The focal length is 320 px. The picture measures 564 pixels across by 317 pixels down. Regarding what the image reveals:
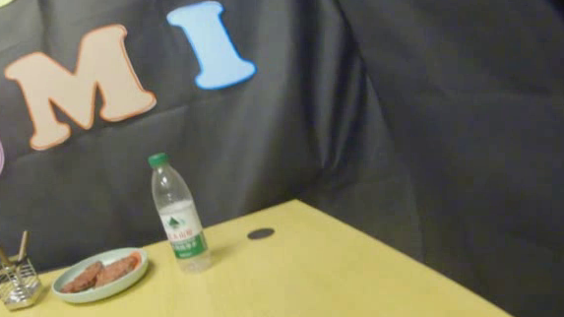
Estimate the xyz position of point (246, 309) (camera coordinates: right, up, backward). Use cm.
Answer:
(-3.4, -21.6, -36.6)

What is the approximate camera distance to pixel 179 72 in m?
0.839

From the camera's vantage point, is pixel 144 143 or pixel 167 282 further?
pixel 144 143

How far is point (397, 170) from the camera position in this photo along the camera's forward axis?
94.8cm

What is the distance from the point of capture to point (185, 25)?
835mm

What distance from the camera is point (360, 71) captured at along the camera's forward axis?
3.099 ft

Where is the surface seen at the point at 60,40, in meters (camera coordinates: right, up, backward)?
(-0.575, 0.432, -0.718)

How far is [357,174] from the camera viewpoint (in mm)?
935

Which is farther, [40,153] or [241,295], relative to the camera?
[40,153]

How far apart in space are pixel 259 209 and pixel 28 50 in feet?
2.810

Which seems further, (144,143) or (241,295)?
(144,143)

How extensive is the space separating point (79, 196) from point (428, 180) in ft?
3.204

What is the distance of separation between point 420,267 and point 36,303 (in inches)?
26.91

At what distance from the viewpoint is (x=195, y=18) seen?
2.766ft

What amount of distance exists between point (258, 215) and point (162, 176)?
0.359 m

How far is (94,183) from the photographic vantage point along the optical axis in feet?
2.485

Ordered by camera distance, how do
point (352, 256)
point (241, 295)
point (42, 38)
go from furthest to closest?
point (42, 38) > point (352, 256) > point (241, 295)

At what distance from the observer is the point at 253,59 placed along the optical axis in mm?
885

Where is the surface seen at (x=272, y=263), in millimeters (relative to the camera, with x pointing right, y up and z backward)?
(-10, -191, -498)

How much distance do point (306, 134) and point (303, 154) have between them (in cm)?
6.2

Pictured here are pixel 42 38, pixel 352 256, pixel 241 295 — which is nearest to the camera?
pixel 241 295

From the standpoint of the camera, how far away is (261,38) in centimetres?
88.8

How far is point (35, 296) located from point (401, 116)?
1.049 metres
